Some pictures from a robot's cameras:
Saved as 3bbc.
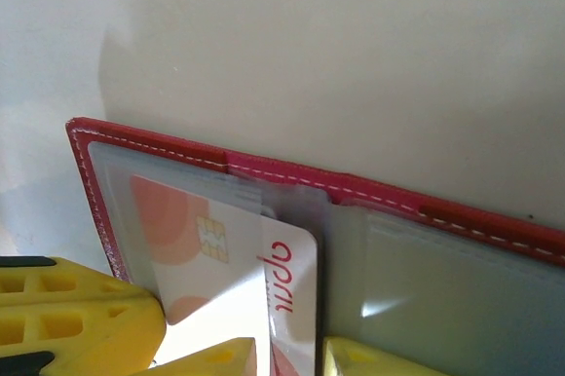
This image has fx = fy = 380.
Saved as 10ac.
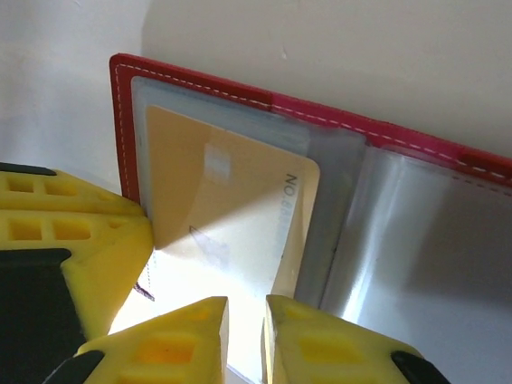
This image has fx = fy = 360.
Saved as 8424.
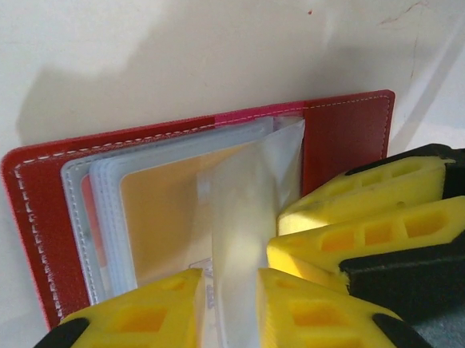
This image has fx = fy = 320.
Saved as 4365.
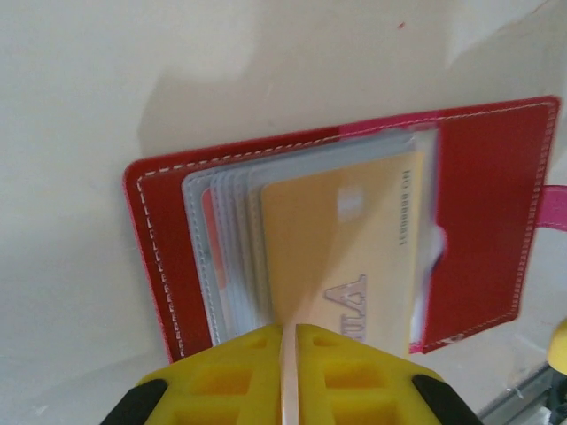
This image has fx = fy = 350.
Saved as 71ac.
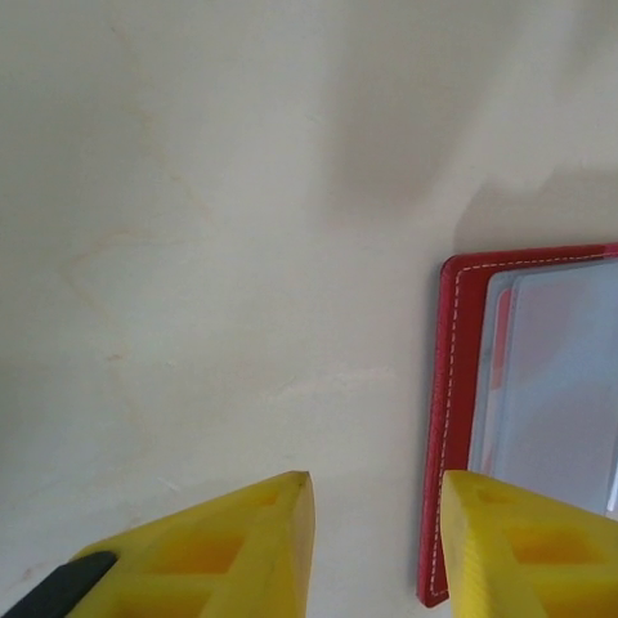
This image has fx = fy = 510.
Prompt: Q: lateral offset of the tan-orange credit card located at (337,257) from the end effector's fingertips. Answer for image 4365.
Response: 1.3 centimeters to the right

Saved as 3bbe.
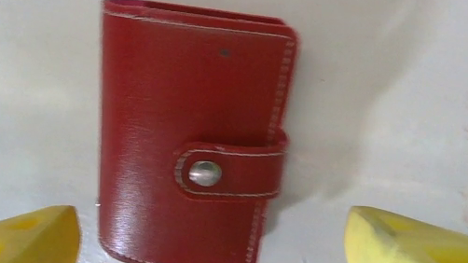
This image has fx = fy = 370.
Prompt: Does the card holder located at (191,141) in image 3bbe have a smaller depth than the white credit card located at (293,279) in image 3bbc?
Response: No

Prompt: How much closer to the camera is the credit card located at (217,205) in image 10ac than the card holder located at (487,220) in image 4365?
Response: 4.8 centimeters

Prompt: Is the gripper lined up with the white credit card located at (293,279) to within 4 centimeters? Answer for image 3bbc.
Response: Yes

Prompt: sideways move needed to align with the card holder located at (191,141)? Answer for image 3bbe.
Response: 0.8 centimeters to the left

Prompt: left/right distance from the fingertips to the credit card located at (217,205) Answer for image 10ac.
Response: 0.8 centimeters to the left

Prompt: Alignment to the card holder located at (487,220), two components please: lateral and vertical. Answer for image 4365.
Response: 8.4 centimeters to the right, 0.6 centimeters up

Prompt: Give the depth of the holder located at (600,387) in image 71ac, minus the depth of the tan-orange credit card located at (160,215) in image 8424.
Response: 6.6 centimeters

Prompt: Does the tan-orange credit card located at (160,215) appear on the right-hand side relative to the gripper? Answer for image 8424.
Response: No

